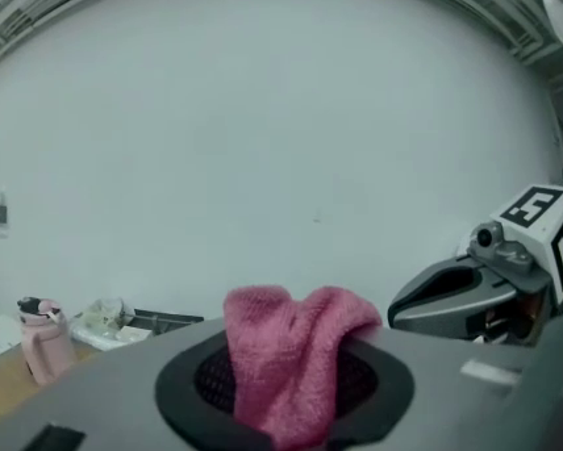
**Which has the larger depth value, the spot at (171, 179) or the spot at (363, 339)?**
spot at (171, 179)

**Could you estimate how far the spot at (197, 161) is from the camera, in centimeters? Digits only.**
62.1

**Quick check: how far is the spot at (430, 86) from the spot at (247, 70), in centimeters? Digits only.**
83.7

**How far does the spot at (171, 179) sit from the spot at (363, 339), in centimeters? Digits only.**
71.2

**Tell me the distance from the viewpoint to the spot at (247, 70). (in centimeters) Digits only.**
61.4

**If I drew a straight line from the spot at (420, 108) to the spot at (192, 176), how long would it be, in centimeters? Digits only.**
97.0

